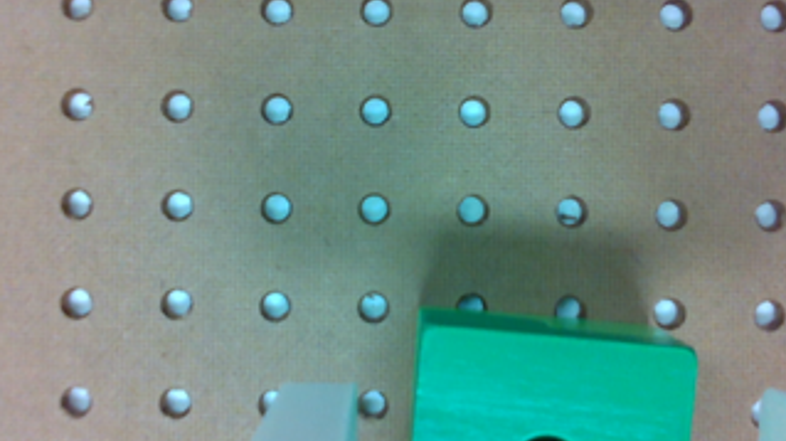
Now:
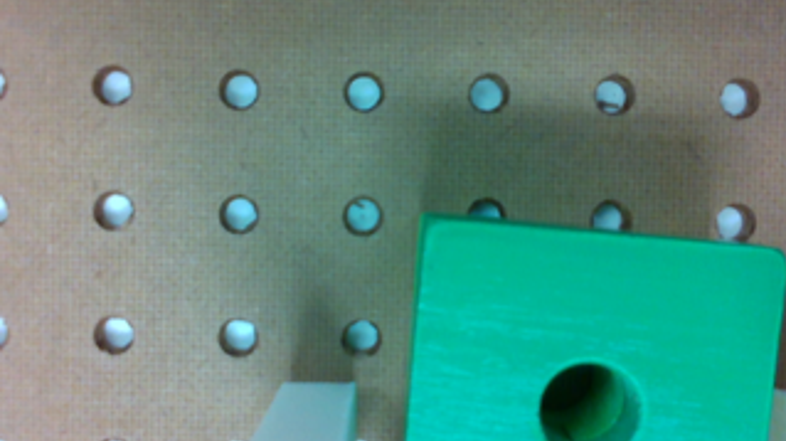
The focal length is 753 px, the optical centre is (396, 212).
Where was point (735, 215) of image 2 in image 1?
[670, 305]
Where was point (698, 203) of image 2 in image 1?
[640, 297]
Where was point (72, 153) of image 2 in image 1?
[144, 259]
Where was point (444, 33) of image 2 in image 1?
[438, 163]
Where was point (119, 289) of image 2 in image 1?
[180, 366]
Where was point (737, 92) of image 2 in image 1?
[671, 208]
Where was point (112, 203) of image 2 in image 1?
[175, 296]
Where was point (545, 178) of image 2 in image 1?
[518, 277]
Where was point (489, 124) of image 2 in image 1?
[473, 234]
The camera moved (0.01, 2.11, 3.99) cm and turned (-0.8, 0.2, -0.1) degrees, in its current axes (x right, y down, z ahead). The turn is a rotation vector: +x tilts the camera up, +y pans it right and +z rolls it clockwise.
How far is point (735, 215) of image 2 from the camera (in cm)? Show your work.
Match in image 1: (670, 305)
Lens distortion: small
Corrected for the turn = (670, 305) rotated by (0.8, -0.2, 0.1) degrees = (666, 295)
Parallax in y = 295 - 215 = 80 px
Pixels from centre = 295 - 212 = 83 px
Depth = (focal length × move down - pixels from centre × move ahead) / parallax = (753 × 2.11 - 83 × 3.99) / 80 = (1588.83 - 331.17) / 80 = 1257.66 / 80 = 15.7 cm
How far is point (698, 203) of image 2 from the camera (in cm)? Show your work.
Match in image 1: (640, 297)
Lens distortion: small
Corrected for the turn = (640, 297) rotated by (0.8, -0.2, 0.1) degrees = (637, 287)
Parallax in y = 287 - 203 = 84 px
Pixels from centre = 287 - 212 = 75 px
Depth = (focal length × move down - pixels from centre × move ahead) / parallax = (753 × 2.11 - 75 × 3.99) / 84 = (1588.83 - 299.25) / 84 = 1289.58 / 84 = 15.4 cm
